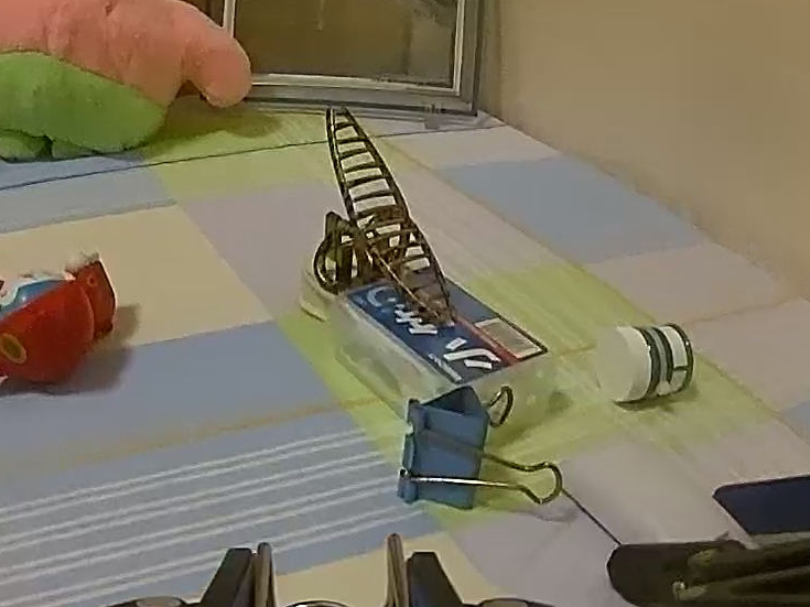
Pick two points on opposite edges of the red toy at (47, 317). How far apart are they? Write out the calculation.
True size ≈ 4.3 cm
Edge pixels: (42, 382), (51, 275)
Size in pixels = √((51 - 42)² + (382 - 275)²) = 107 px
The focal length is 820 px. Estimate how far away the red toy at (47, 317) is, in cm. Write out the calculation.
Depth = focal length · true size / size in pixels = 820 · 4.3 / 107 = 33.0 cm
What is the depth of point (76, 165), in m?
0.527
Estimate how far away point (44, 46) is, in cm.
47.1
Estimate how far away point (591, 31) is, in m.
0.533
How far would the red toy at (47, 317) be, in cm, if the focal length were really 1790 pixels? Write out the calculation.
Depth = focal length · true size / size in pixels = 1790 · 4.3 / 107 = 71.9 cm
